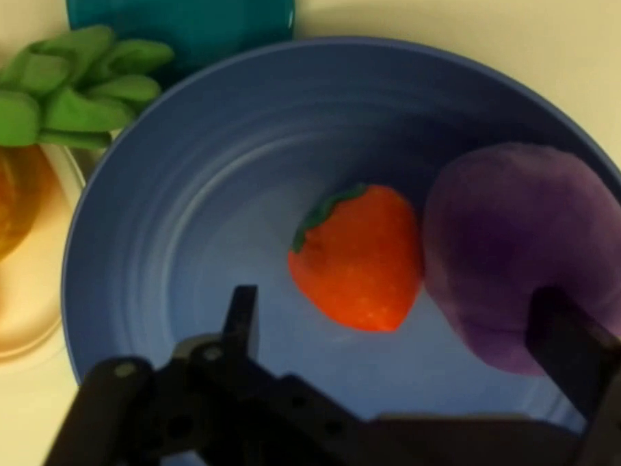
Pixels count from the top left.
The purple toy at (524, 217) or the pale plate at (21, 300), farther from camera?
the pale plate
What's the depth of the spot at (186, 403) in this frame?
approx. 111 mm
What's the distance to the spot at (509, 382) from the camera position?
approx. 234 mm
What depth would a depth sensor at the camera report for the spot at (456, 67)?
approx. 182 mm
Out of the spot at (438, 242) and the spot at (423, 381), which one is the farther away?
the spot at (423, 381)
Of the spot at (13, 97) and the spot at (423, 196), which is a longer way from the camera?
the spot at (423, 196)
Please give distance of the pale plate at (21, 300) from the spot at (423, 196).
approx. 223 mm
